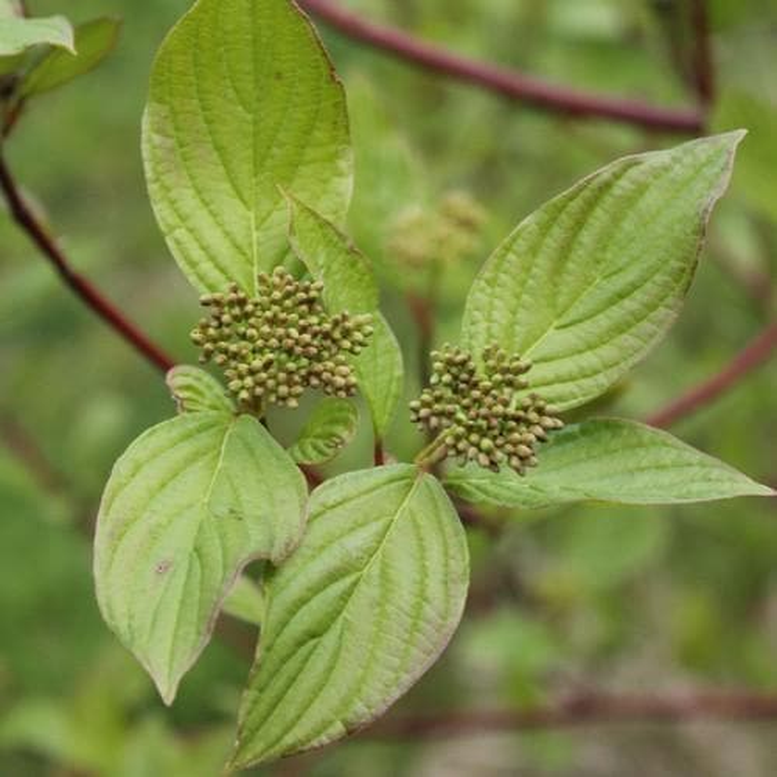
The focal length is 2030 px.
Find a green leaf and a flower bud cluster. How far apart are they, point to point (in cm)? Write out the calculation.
Green leaf: pixel (355, 611), depth: about 46.6 cm
Flower bud cluster: pixel (280, 342), depth: about 48.0 cm
Offset across the image: about 6.5 cm
Depth offset = 48.0 - 46.6 = 1.4 cm
Total distance = sqrt(offset across the image^2 + depth offset^2) = sqrt(6.5^2 + 1.4^2) = 6.6 cm
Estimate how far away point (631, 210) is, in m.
0.49
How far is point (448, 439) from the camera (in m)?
0.48
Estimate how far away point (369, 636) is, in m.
0.46
